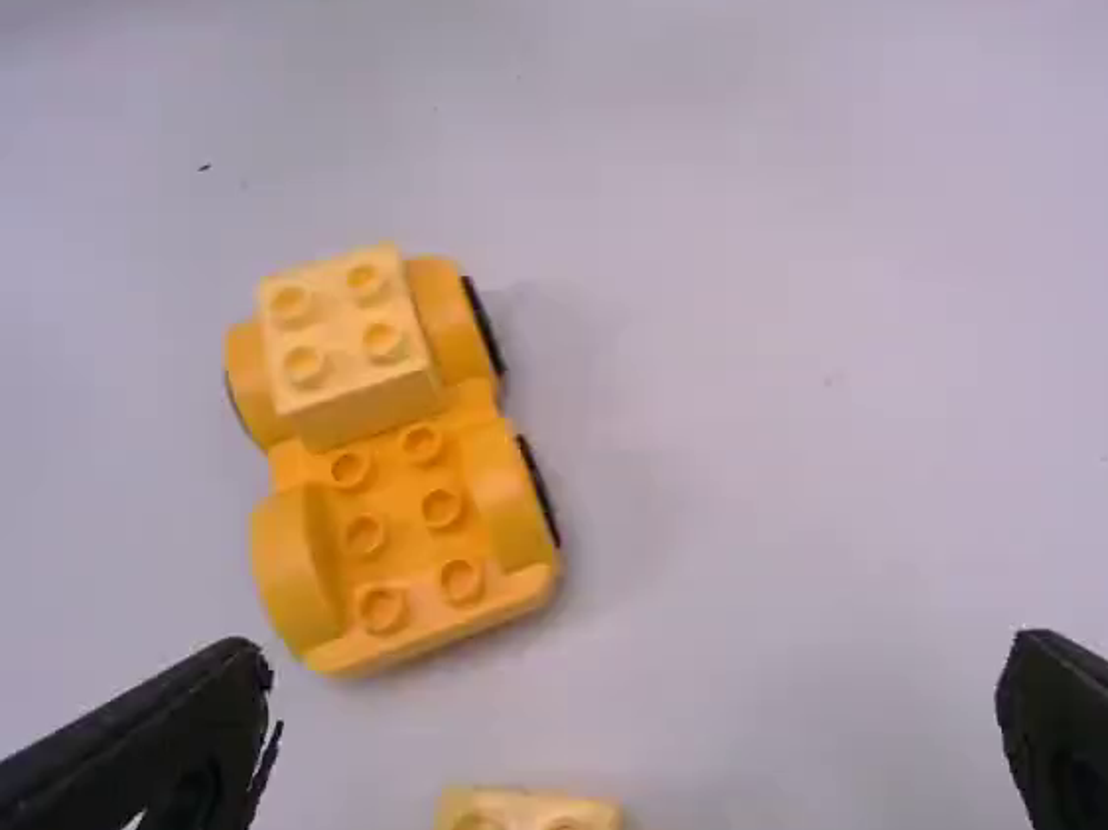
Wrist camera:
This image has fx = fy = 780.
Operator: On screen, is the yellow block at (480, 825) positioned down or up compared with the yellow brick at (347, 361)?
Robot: down
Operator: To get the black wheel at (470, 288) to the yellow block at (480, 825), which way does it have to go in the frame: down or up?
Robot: down
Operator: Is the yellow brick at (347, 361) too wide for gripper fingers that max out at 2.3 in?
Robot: no
